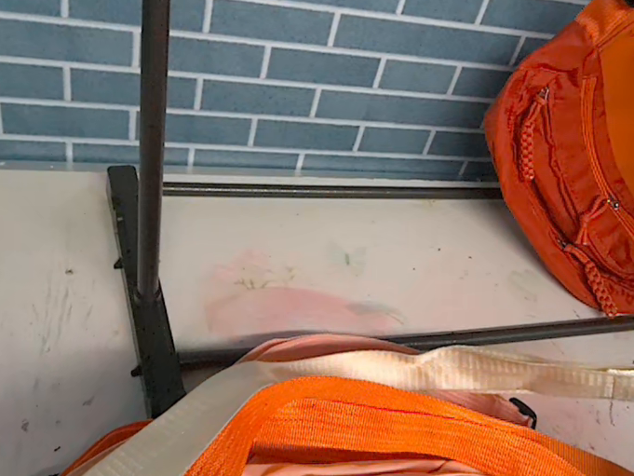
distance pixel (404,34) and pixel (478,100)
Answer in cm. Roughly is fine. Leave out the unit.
14
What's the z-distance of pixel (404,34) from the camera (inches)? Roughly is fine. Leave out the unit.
25
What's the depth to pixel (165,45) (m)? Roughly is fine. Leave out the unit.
0.37
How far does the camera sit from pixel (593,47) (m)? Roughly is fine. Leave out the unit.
0.59
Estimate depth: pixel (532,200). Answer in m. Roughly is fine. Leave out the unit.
0.64
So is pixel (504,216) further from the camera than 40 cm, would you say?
Yes
